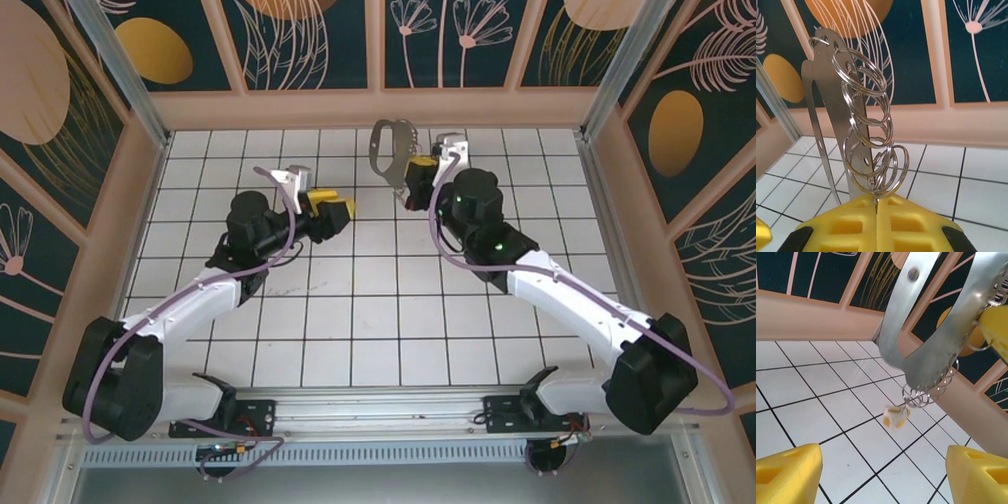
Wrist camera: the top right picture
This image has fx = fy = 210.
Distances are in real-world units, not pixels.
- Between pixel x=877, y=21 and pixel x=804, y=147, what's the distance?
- Approx. 50.4 cm.
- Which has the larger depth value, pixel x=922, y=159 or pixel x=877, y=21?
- Pixel x=922, y=159.
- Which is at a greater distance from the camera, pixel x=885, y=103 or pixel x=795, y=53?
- Pixel x=795, y=53.
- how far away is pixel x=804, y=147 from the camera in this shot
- Approx. 74.5 cm.
